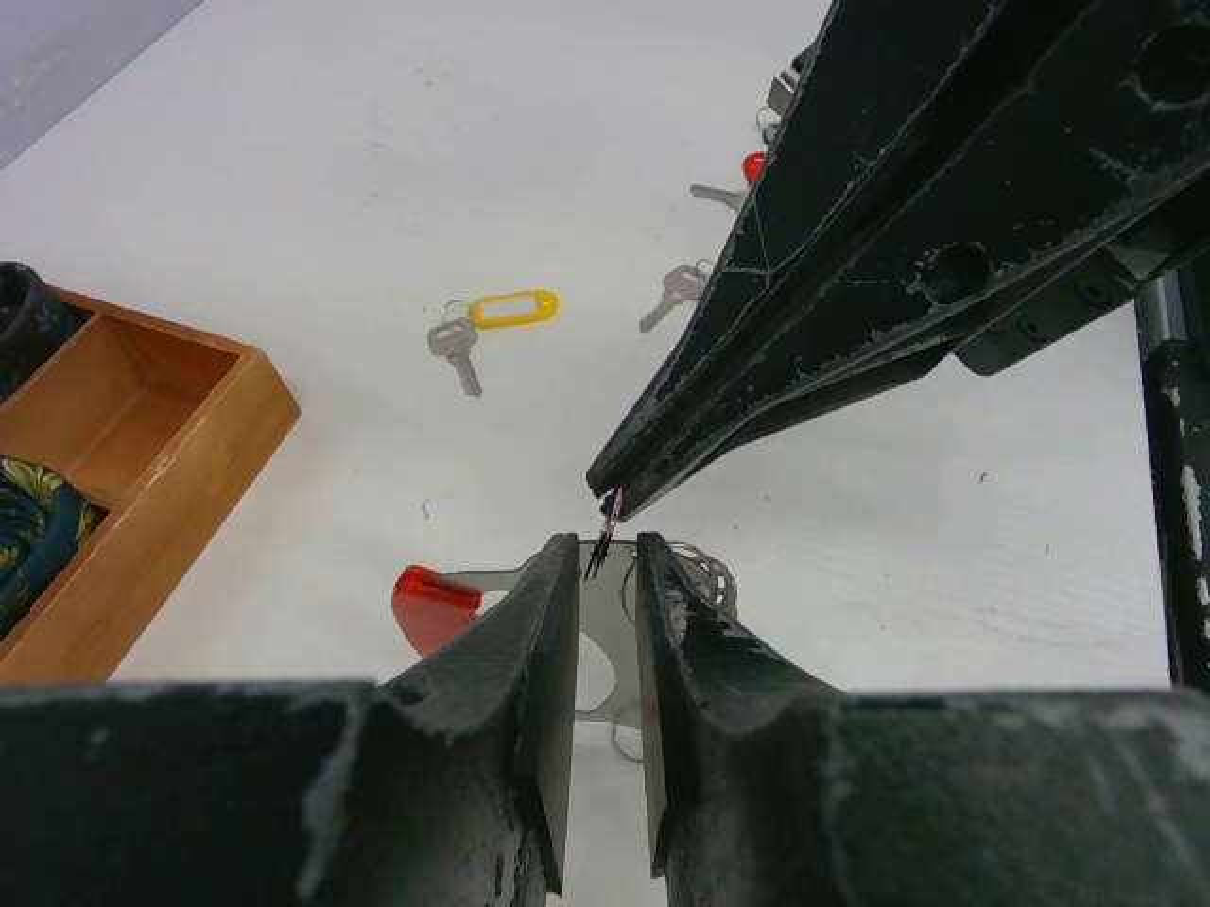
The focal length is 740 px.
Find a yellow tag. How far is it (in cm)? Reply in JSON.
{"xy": [526, 307], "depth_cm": 39.5}
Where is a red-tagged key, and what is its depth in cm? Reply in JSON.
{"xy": [435, 609], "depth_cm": 17.2}
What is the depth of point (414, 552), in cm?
31.8
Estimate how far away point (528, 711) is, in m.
0.070
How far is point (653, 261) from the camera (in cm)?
41.1
